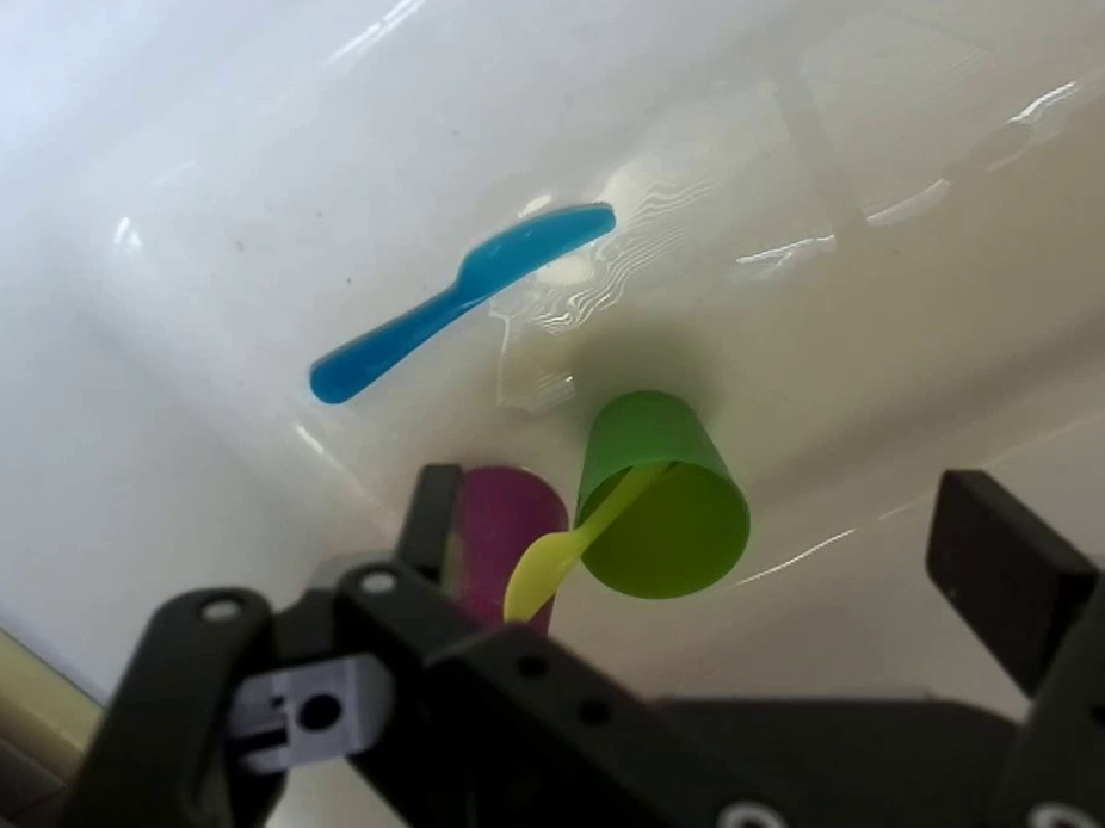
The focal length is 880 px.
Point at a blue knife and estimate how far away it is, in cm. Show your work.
Pixel: (462, 297)
Edge pixels: (311, 388), (600, 202)
Size in the image = sqrt((600 - 311)**2 + (388 - 202)**2) = 344 px
Real size ~ 16.9 cm
Distance from the camera = focal length * real size / size in the image = 880 * 16.9 / 344 = 43.2 cm
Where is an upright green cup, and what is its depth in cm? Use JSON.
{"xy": [676, 537], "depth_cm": 41.8}
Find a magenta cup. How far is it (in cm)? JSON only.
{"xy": [505, 519], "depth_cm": 43.7}
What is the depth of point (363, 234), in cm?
40.3
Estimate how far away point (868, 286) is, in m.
0.412
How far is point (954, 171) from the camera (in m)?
0.385
